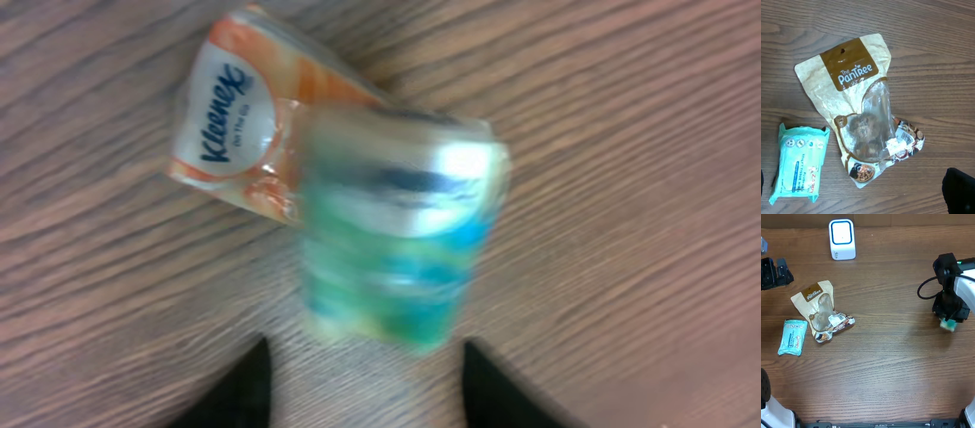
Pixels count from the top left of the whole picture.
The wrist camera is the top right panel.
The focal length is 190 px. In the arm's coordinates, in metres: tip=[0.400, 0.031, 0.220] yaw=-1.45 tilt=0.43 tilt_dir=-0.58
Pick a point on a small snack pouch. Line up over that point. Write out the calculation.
Small snack pouch: pixel (901, 142)
Going straight down, the gripper lands at: (810, 110)
Error right in the picture ≈ 0.135 m
Error up in the picture ≈ -0.050 m
Picture right, in the arm's axes = (cos(yaw), sin(yaw)) = (cos(-1.45), sin(-1.45)) = (0.121, -0.993)
Picture up, in the arm's axes = (-sin(yaw), cos(yaw)) = (0.993, 0.121)
Move = error right × picture right + error up × picture up = 0.135 × (0.121, -0.993) + (-0.050) × (0.993, 0.121) = (-0.033, -0.140) m
Target = tip + move = (0.400, 0.031) + (-0.033, -0.140) = (0.367, -0.109) m
Distance to move = √((-0.033)² + (-0.140)²) = 0.144 m
Lined up before moving (within 0.02 m)? 0.144 ≥ 0.02, so no
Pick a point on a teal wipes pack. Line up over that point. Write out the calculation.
Teal wipes pack: pixel (800, 160)
Going straight down, the gripper lands at: (810, 110)
Error right in the picture ≈ -0.019 m
Error up in the picture ≈ -0.074 m
Picture right, in the arm's axes = (cos(yaw), sin(yaw)) = (cos(-1.45), sin(-1.45)) = (0.121, -0.993)
Picture up, in the arm's axes = (-sin(yaw), cos(yaw)) = (0.993, 0.121)
Move = error right × picture right + error up × picture up = -0.019 × (0.121, -0.993) + (-0.074) × (0.993, 0.121) = (-0.076, 0.010) m
Target = tip + move = (0.400, 0.031) + (-0.076, 0.010) = (0.324, 0.041) m
Distance to move = √((-0.076)² + 0.010²) = 0.077 m
Lined up before moving (within 0.02 m)? 0.077 ≥ 0.02, so no
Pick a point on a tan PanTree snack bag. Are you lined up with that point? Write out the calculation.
Tan PanTree snack bag: pixel (862, 101)
Going straight down, the gripper lands at: (810, 110)
Error right in the picture ≈ 0.076 m
Error up in the picture ≈ 0.016 m
Picture right, in the arm's axes = (cos(yaw), sin(yaw)) = (cos(-1.45), sin(-1.45)) = (0.121, -0.993)
Picture up, in the arm's axes = (-sin(yaw), cos(yaw)) = (0.993, 0.121)
Move = error right × picture right + error up × picture up = 0.076 × (0.121, -0.993) + 0.016 × (0.993, 0.121) = (0.025, -0.074) m
Target = tip + move = (0.400, 0.031) + (0.025, -0.074) = (0.425, -0.043) m
Distance to move = √(0.025² + (-0.074)²) = 0.078 m
Lined up (within 0.02 m)? 0.078 ≥ 0.02, so no
